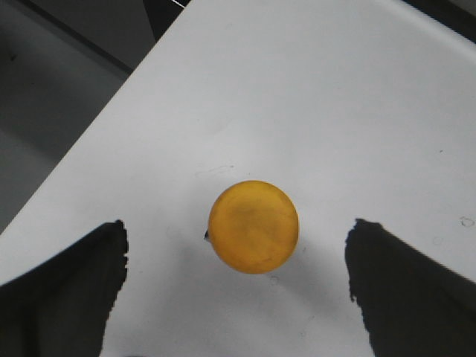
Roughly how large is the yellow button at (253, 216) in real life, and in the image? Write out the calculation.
True size: about 3.8 cm
Opposite edges: (253, 181), (253, 273)
Size in pixels = 273 - 181 = 92 px
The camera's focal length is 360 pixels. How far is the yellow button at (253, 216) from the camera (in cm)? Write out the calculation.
Depth = focal length * true size / size in pixels = 360 * 3.8 / 92 = 14.9 cm
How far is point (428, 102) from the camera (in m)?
0.250
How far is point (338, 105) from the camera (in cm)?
24.7
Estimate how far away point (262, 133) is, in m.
0.239
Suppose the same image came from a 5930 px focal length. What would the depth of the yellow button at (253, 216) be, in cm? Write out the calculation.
Depth = focal length * true size / size in pixels = 5930 * 3.8 / 92 = 244.9 cm
